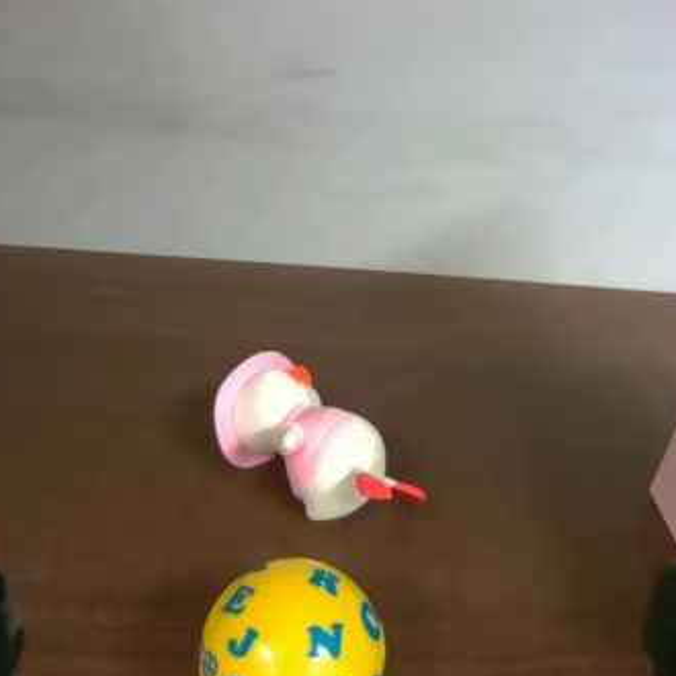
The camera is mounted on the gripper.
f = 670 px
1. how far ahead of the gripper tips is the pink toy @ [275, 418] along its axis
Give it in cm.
23.2
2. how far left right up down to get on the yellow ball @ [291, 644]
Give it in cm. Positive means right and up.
[-1.5, -10.6]
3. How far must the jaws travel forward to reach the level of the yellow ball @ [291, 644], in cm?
8.5
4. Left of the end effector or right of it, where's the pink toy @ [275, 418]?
left
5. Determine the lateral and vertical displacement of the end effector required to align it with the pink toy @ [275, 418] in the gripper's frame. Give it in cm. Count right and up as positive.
[-3.3, -10.7]
